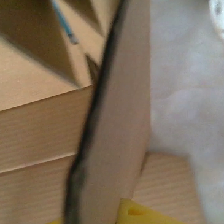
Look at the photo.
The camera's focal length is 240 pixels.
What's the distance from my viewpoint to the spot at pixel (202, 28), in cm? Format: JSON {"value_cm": 17.9}
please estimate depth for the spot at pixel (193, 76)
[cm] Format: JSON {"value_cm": 17.3}
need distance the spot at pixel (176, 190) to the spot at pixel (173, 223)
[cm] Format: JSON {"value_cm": 9.2}
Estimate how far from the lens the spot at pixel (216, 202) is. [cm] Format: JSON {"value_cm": 15.2}
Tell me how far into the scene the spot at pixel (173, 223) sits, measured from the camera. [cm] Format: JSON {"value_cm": 7.1}
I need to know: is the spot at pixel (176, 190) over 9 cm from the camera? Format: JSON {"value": true}
